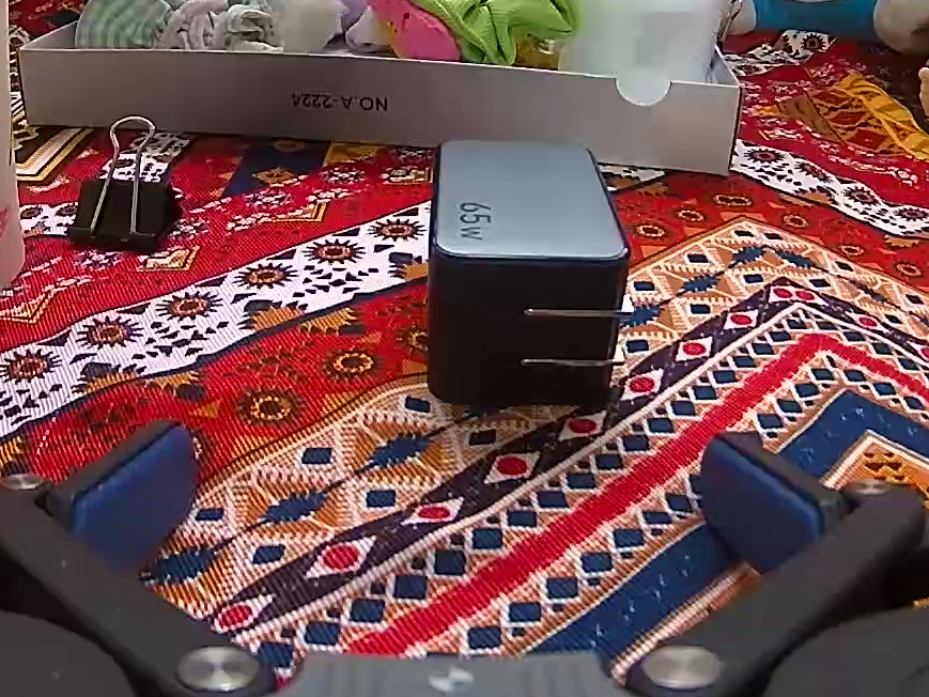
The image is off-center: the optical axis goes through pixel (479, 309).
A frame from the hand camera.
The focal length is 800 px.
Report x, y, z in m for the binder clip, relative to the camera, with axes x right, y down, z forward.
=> -0.102, -0.014, 0.233
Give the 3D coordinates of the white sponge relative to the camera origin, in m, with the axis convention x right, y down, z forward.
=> 0.072, -0.087, 0.299
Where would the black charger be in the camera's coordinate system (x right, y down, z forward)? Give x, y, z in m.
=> 0.013, 0.006, 0.160
